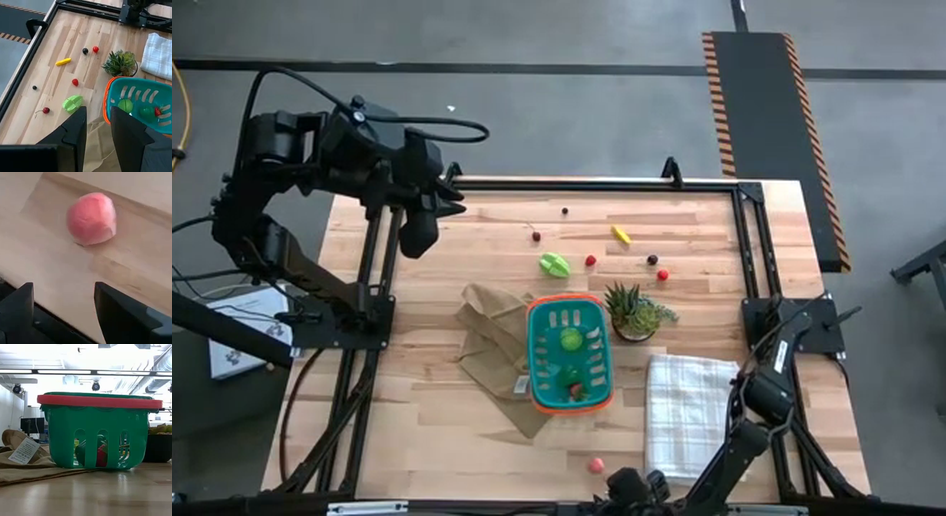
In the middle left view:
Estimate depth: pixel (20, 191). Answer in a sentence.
Pixel (20, 191) sits about 15.5 centimeters away.
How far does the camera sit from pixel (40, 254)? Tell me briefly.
Close to 14.3 centimeters.
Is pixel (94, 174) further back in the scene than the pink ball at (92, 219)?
yes
